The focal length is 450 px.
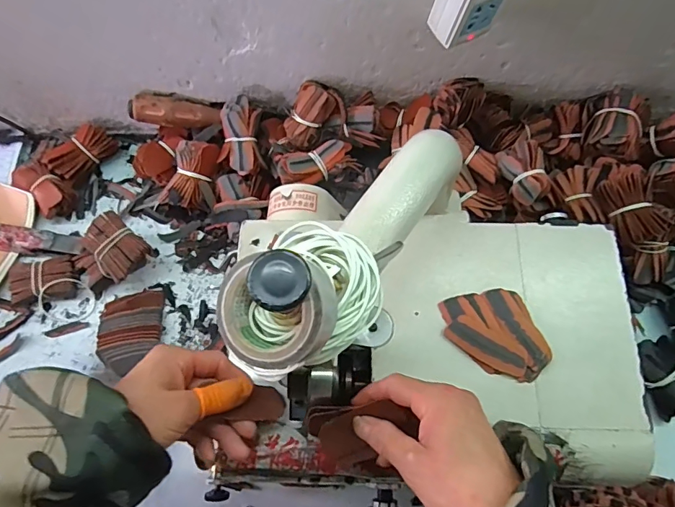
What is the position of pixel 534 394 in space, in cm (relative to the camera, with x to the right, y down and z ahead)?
(15.9, 11.4, 36.7)

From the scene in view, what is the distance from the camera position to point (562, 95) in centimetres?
53.1

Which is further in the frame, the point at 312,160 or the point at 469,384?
the point at 312,160

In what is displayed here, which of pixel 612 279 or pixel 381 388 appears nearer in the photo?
pixel 381 388

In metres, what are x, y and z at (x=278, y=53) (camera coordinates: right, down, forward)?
(-0.061, -0.209, 0.474)

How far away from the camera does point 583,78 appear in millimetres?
508

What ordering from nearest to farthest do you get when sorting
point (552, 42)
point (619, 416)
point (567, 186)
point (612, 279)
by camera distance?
point (619, 416) → point (612, 279) → point (552, 42) → point (567, 186)

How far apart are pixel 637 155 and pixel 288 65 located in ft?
1.314

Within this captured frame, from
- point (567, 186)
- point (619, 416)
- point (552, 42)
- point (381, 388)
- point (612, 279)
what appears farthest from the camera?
point (567, 186)

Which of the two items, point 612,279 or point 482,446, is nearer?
point 482,446

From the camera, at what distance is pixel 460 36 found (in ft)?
1.274

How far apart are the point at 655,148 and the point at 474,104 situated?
0.213m

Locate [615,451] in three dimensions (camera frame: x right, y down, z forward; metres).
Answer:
(0.217, 0.154, 0.355)

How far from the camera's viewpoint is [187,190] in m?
0.526

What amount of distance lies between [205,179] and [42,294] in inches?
8.91

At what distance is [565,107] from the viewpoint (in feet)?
1.742

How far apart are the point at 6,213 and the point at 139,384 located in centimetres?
38.5

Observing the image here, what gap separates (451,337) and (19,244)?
0.504 m

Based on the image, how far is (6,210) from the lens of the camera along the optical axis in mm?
545

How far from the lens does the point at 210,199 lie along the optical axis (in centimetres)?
53.6

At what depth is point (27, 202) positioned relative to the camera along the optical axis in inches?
21.62

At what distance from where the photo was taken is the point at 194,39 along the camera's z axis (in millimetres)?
453

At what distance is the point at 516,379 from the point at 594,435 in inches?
2.79
